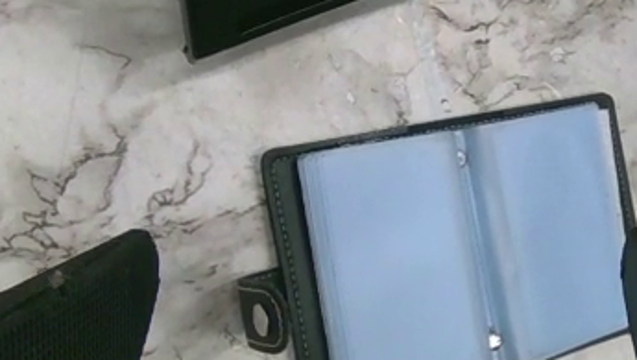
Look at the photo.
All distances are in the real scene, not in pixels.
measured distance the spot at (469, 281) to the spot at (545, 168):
5.6 cm
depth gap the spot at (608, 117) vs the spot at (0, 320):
22.2 cm
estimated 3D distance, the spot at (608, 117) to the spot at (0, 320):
27.7 cm
